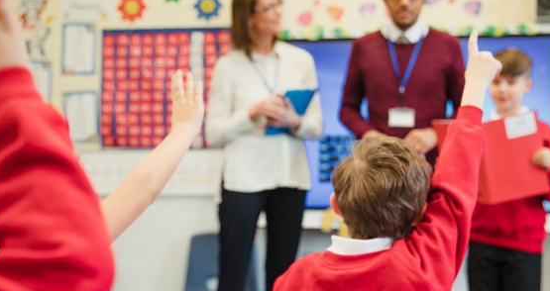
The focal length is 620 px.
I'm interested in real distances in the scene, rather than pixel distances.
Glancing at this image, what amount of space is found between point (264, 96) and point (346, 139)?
0.76m

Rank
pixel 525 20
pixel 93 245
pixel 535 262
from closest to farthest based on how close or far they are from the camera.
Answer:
1. pixel 93 245
2. pixel 535 262
3. pixel 525 20

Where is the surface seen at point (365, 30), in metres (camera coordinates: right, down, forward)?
(0.53, -0.67, 3.66)

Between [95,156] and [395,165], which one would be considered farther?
[95,156]

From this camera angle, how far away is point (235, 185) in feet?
9.35

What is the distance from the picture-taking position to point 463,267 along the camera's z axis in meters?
3.49

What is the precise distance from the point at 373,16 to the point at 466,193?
2411 millimetres

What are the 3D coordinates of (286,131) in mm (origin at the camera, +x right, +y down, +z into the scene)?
(56, -67, 2929)

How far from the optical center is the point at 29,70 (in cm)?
52

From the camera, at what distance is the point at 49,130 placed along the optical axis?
0.50 meters

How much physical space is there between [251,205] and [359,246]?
4.92 ft

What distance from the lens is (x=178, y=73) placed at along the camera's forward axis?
45.3 inches

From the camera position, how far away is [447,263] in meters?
1.37

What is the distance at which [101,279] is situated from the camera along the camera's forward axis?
503 mm

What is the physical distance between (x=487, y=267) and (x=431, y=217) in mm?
1429

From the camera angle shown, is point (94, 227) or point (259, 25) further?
point (259, 25)

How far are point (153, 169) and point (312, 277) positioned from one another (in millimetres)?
526

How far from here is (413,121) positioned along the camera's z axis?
9.20 feet

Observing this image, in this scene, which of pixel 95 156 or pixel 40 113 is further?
pixel 95 156

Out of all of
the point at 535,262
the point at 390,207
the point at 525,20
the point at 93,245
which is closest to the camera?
the point at 93,245

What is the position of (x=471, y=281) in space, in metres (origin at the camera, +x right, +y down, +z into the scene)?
(0.86, 0.60, 2.72)

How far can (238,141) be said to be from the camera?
2922mm

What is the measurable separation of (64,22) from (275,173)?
6.41 ft
